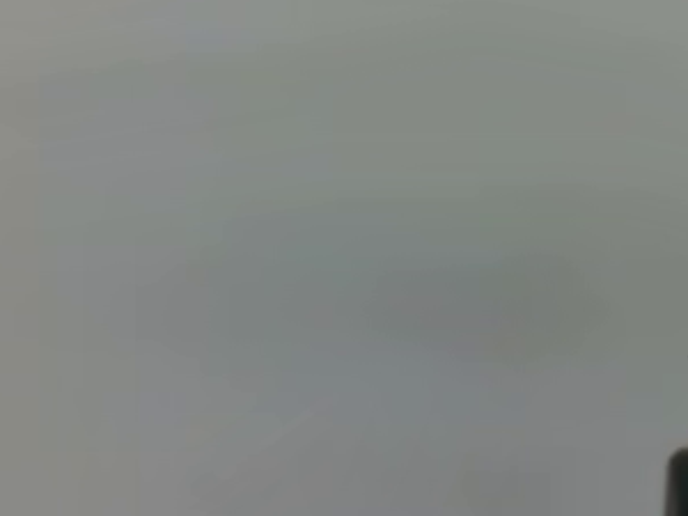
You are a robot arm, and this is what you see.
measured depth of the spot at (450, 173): 0.513 m
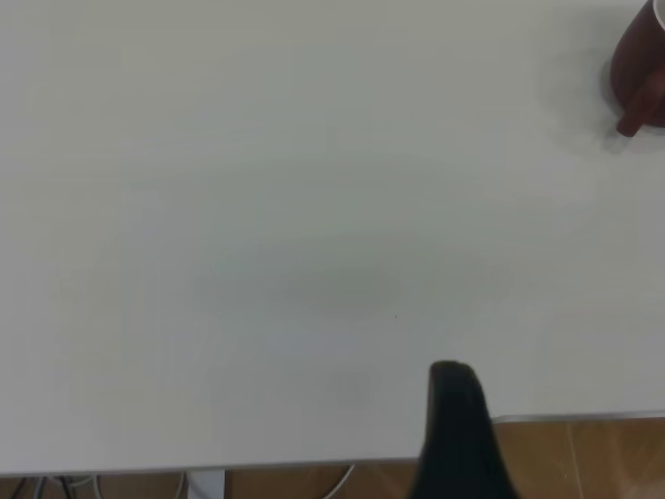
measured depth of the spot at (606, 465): 1.148 m
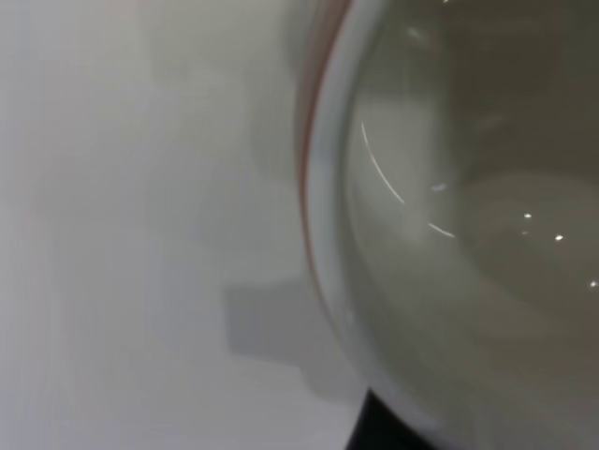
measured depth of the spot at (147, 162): 0.174 m
